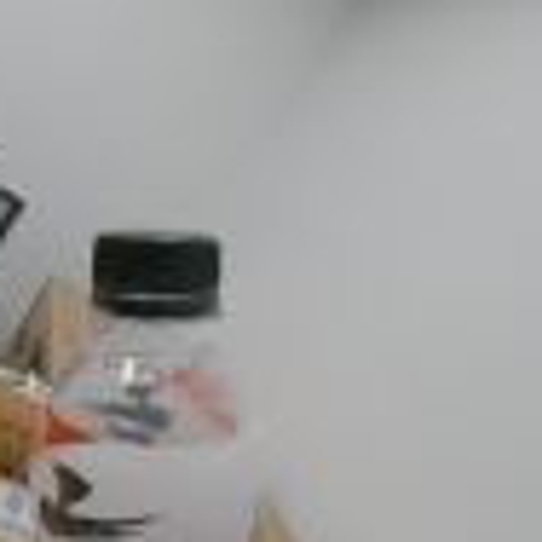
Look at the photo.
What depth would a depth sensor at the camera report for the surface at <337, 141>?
1.52 metres
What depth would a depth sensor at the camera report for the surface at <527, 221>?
0.85 metres
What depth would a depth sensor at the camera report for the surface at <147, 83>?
1.67 metres
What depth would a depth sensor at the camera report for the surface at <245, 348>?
1.28 metres
